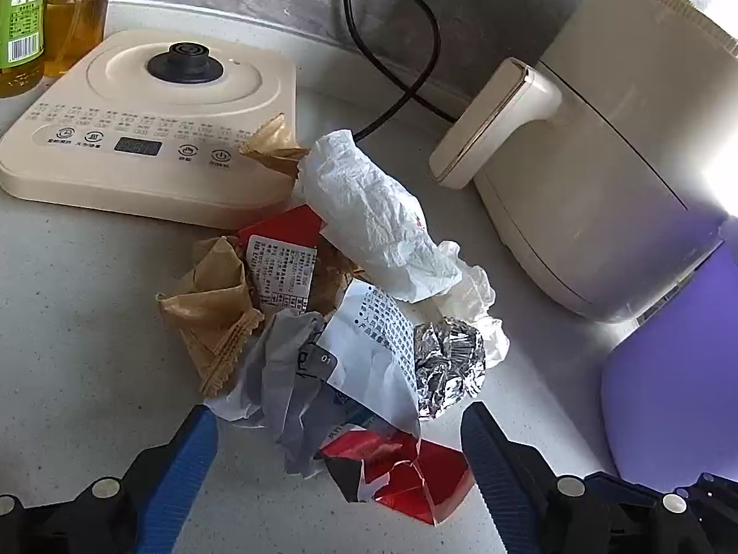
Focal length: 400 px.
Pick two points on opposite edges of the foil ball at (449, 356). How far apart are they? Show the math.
Physical span ~ 3.7 cm
Endpoints: (447, 318), (453, 404)
Span in the image = sqrt((453 - 447)**2 + (404 - 318)**2) = 86 px
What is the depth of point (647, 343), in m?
0.209
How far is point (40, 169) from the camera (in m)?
0.141
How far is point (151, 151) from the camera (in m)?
0.173
